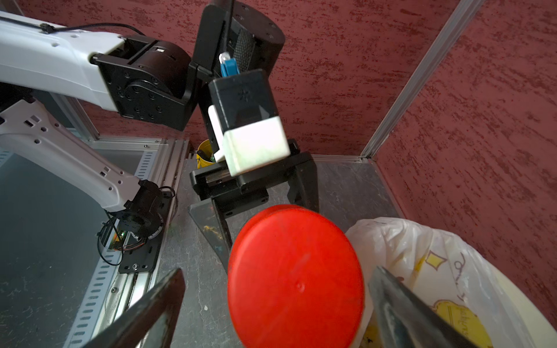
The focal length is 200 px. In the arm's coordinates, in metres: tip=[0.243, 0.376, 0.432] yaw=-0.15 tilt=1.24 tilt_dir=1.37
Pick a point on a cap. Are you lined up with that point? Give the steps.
Cap: pixel (296, 280)
Where the gripper would land if lowered vertically: (276, 281)
Offset right in the image ≈ 0.007 m
Offset up in the image ≈ -0.003 m
Image right, in the arm's axes = (cos(yaw), sin(yaw)) = (cos(-0.15), sin(-0.15)) = (0.989, -0.149)
Image up, in the arm's axes = (-sin(yaw), cos(yaw)) = (0.149, 0.989)
Move = offset right × image right + offset up × image up = 0.007 × (0.989, -0.149) + (-0.003) × (0.149, 0.989) = (0.006, -0.004) m
New position = tip + move = (0.243, 0.376) + (0.006, -0.004) = (0.249, 0.372) m
Length of the move = √(0.006² + (-0.004)²) = 0.007 m
Lined up (within 0.02 m)? 0.007 < 0.02, so yes
